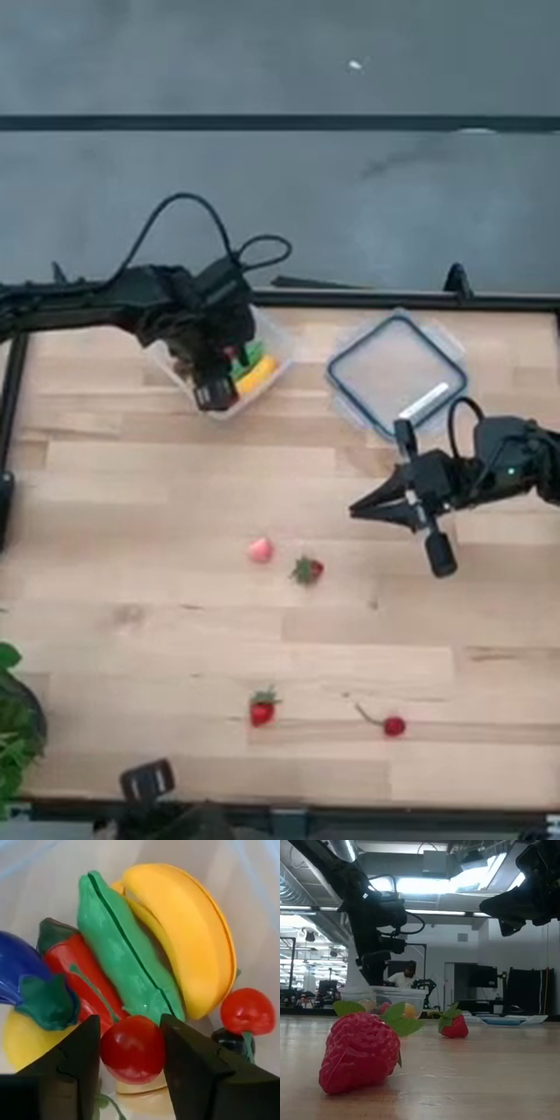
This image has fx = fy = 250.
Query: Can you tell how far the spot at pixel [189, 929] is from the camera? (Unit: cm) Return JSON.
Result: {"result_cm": 12.5}
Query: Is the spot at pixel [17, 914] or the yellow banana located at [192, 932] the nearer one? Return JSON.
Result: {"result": "yellow banana located at [192, 932]"}
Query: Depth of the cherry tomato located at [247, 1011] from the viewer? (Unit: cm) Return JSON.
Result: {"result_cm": 13.0}
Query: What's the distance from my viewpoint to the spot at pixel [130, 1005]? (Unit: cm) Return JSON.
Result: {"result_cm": 12.9}
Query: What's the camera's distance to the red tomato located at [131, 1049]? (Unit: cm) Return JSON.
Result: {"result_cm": 8.3}
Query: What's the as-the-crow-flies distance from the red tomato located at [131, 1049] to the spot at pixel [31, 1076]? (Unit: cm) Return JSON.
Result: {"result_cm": 5.0}
